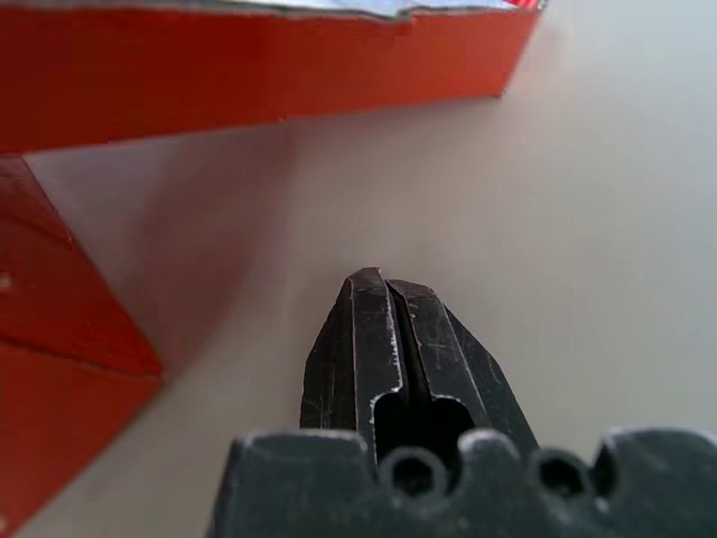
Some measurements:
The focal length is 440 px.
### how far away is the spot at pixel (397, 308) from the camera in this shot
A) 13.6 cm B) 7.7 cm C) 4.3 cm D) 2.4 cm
B

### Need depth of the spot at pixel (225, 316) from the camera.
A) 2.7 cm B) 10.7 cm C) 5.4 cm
B

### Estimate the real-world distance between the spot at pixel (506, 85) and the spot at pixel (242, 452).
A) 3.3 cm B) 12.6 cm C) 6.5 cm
B

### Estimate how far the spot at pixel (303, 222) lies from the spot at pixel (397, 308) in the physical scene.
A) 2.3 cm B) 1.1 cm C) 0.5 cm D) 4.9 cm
D

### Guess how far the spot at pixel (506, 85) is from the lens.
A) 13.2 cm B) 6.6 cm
A

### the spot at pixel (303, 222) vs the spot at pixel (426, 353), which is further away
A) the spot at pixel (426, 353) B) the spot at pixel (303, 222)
B

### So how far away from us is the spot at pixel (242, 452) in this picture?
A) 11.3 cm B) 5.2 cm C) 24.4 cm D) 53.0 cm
B

